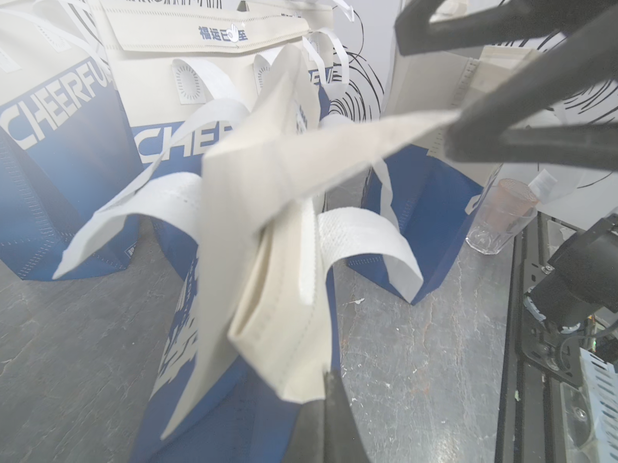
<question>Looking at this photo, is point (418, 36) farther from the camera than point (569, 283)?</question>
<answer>No.</answer>
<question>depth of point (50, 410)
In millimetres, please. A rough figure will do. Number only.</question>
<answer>244</answer>
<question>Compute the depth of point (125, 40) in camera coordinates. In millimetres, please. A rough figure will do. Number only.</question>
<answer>211</answer>
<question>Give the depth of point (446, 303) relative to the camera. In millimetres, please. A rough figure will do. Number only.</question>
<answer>370</answer>
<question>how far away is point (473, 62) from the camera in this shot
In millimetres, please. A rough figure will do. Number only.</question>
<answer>215</answer>
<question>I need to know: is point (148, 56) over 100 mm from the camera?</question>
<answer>Yes.</answer>
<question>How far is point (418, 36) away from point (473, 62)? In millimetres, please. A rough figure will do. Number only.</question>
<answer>145</answer>
